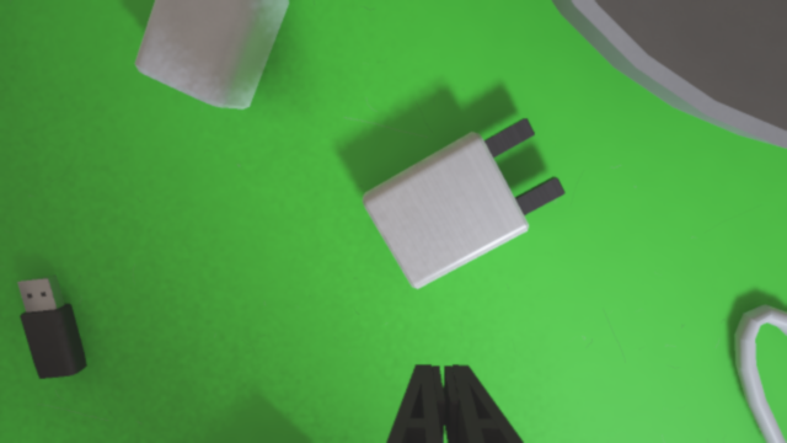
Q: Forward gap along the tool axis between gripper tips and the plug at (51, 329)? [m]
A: The plug at (51, 329) is 0.058 m ahead.
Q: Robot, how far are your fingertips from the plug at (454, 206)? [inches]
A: Distance is 2.4 in.
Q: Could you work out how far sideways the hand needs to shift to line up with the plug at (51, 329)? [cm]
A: Estimate: 13.7 cm to the left.
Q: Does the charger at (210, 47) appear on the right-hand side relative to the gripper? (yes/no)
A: no
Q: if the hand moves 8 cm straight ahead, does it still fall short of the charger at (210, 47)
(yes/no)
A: no
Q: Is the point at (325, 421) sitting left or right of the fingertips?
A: The answer is left.
